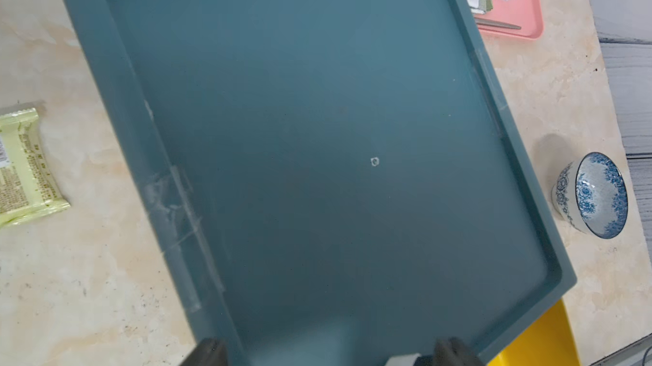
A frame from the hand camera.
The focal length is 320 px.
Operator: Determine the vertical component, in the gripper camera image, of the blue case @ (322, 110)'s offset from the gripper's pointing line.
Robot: Up: 44 millimetres.
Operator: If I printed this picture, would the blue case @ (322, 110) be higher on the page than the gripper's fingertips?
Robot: Yes.
